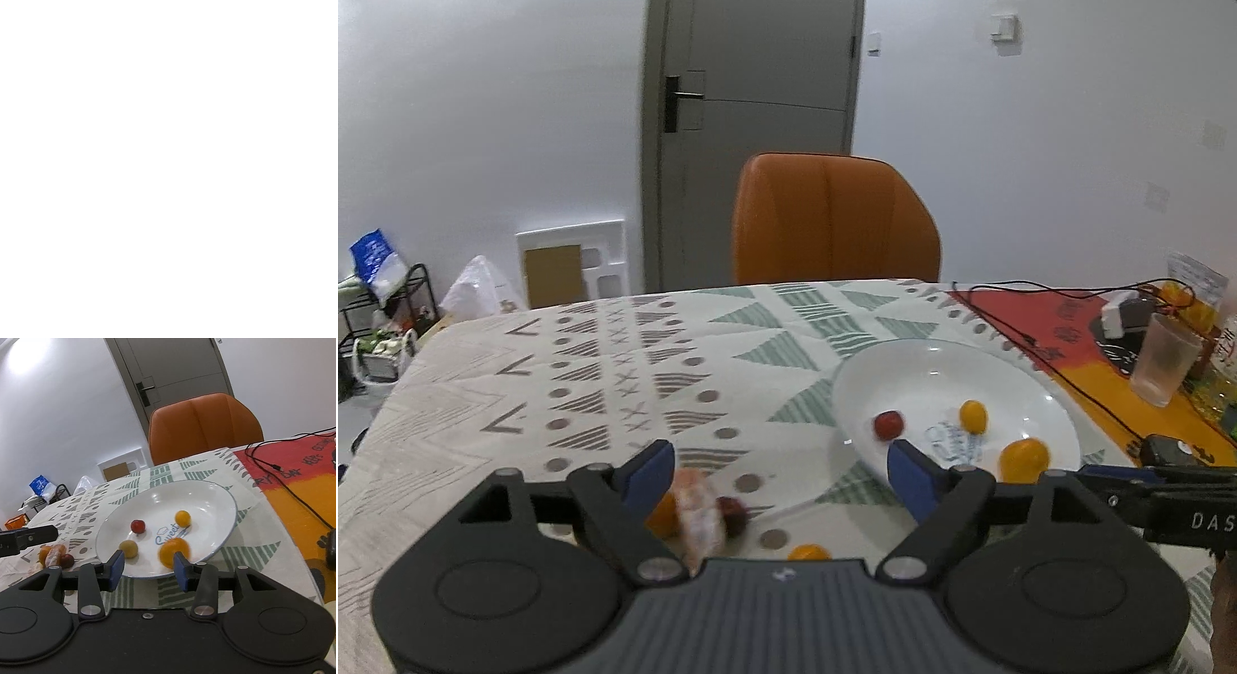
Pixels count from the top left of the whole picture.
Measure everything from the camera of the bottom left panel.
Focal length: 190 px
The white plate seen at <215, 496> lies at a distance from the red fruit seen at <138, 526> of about 12.6 centimeters.
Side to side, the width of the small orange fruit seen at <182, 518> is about 2.4 centimeters.
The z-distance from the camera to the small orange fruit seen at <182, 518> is 27.3 centimeters.
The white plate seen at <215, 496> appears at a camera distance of 27.5 centimeters.
